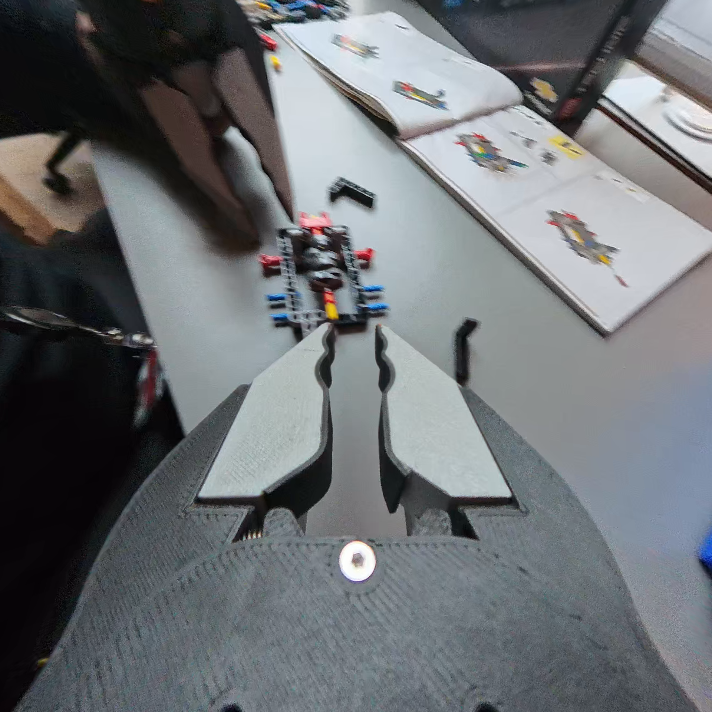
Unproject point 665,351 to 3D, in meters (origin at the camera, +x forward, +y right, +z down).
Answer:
(0.237, 0.246, -0.003)

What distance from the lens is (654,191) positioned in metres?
0.330

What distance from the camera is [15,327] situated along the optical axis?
17.7 centimetres

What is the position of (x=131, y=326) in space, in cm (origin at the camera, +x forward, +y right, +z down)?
(30.2, -22.7, -2.9)

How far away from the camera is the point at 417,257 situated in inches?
9.85

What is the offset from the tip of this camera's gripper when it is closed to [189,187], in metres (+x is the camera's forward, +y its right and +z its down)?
(0.101, -0.141, -0.129)

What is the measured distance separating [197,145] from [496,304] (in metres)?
0.242

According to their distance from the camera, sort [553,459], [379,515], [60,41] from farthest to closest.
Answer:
[60,41] → [553,459] → [379,515]

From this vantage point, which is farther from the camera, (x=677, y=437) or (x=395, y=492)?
(x=677, y=437)

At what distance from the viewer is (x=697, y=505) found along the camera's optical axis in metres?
0.188

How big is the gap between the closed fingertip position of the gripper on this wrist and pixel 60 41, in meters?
0.329

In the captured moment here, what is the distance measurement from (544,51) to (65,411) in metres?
0.582

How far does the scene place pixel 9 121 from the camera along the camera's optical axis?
267mm

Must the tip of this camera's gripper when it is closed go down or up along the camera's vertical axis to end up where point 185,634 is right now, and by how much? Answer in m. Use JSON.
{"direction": "down", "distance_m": 0.053}

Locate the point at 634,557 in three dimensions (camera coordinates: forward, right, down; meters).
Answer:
(0.171, 0.159, 0.116)

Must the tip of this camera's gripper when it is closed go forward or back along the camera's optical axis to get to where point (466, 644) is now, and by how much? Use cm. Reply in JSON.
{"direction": "back", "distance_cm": 11.2}

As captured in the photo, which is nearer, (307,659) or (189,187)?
(307,659)

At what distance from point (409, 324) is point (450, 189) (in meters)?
0.160

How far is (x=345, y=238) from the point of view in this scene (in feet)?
0.755

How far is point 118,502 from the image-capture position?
24.0 centimetres

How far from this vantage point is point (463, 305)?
23.4 cm

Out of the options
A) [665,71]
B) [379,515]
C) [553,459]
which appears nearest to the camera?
[379,515]

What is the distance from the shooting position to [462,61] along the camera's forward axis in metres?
0.388

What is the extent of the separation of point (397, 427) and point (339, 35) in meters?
0.547

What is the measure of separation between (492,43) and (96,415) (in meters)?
0.612

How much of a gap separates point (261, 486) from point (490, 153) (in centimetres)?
38.3

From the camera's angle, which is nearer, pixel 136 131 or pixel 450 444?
pixel 450 444
